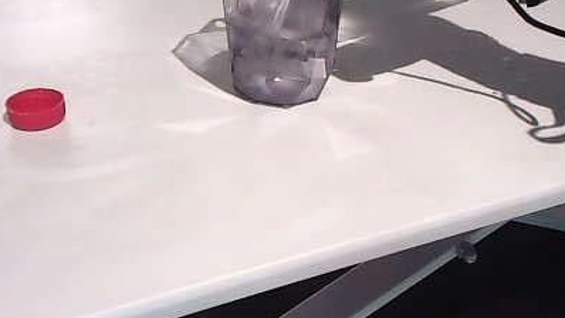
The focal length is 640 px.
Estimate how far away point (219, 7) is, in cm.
57.6
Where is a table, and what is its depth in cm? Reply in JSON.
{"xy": [128, 212], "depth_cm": 33.0}
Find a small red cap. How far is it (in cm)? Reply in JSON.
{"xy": [34, 105], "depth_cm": 39.2}
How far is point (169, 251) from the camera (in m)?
0.31
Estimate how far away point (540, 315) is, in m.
0.59
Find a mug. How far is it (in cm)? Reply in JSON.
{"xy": [280, 12], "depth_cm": 39.3}
